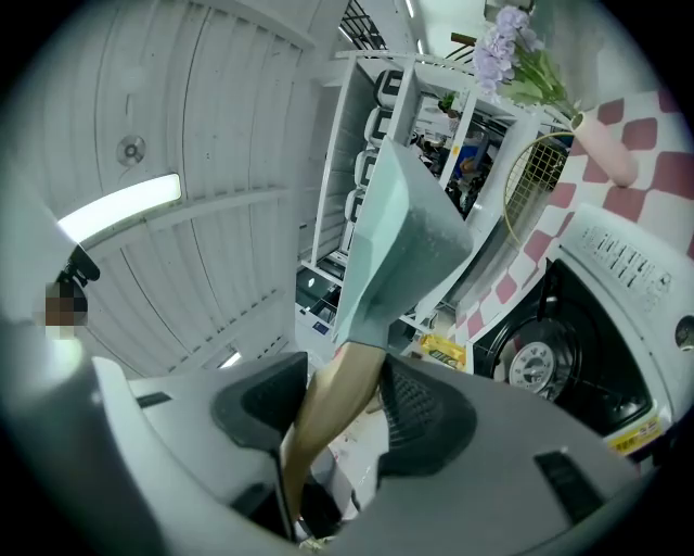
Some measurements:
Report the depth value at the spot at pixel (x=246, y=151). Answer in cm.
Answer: 138.4 cm.
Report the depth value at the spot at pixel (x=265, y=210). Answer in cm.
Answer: 203.5 cm.
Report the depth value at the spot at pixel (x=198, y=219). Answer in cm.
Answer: 130.3 cm.
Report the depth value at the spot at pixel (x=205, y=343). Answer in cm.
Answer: 196.5 cm.
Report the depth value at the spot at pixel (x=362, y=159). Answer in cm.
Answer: 112.5 cm.
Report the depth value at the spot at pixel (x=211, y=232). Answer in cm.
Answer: 150.7 cm.
